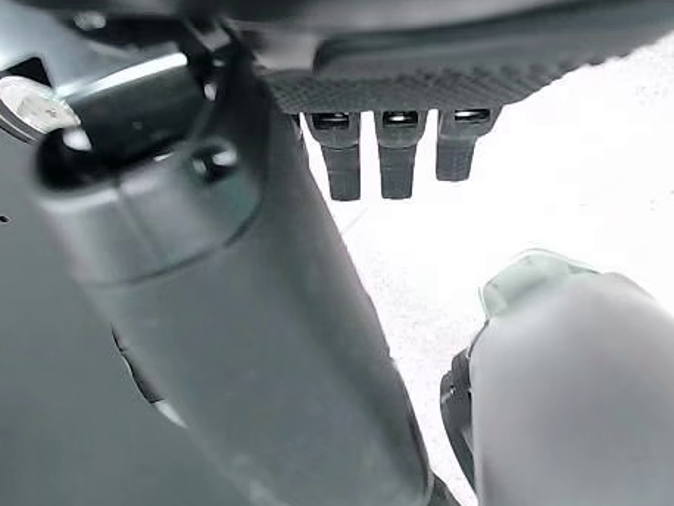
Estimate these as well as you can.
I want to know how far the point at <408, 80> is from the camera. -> Its depth is about 7.5 centimeters.
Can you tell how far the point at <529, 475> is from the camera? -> Roughly 12.4 centimeters.
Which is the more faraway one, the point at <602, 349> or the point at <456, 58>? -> The point at <602, 349>, by depth.
